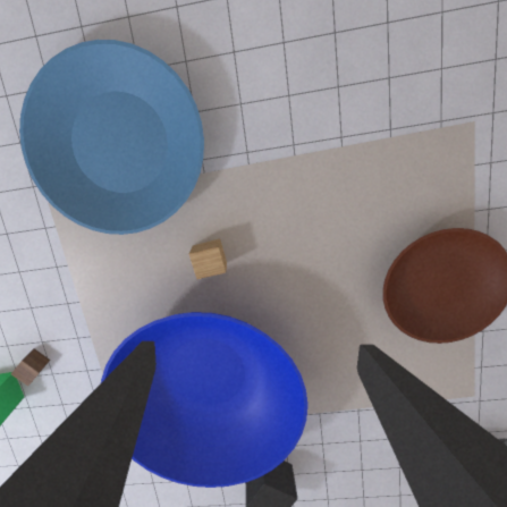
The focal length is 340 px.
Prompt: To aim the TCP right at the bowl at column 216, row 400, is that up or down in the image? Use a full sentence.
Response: In image space, the end effector points at the bowl at column 216, row 400 after moving down.

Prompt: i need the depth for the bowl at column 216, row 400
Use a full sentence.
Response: The distance between the lens and the bowl at column 216, row 400 is 345 millimeters.

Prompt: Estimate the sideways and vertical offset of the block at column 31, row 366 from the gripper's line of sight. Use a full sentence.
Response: For the TCP to aim directly at the block at column 31, row 366, the required in-plane correction is 200 millimeters left and 145 millimeters down.

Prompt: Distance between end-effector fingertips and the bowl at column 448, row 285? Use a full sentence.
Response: The bowl at column 448, row 285 is located 267 millimeters from the end effector's fingertips.

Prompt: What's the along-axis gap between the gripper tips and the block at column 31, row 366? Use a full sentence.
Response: In the gripper's forward direction, the gap from the tips to the block at column 31, row 366 measures 178 millimeters.

